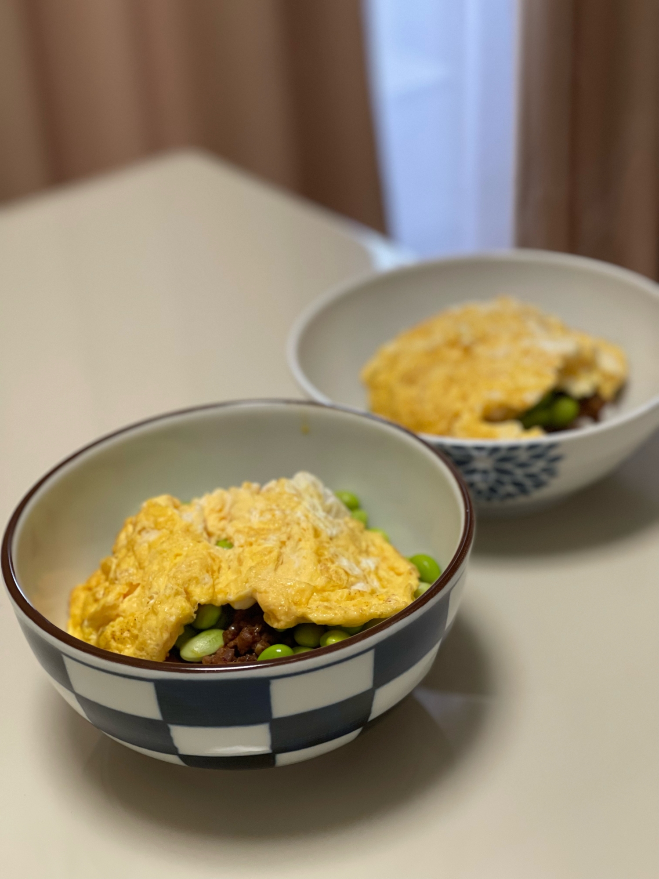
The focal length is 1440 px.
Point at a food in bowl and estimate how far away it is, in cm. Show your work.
Position in the image: (244, 575)
Opposite edges: (70, 598), (431, 559)
Span in pixels = √((431 - 70)² + (598 - 559)²) = 363 px
Physical span ≈ 11.0 cm
Depth = focal length · physical span / span in pixels = 1440 · 11.0 / 363 = 43.6 cm
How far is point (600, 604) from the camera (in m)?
0.503
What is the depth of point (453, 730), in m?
0.453
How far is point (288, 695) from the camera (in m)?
0.387
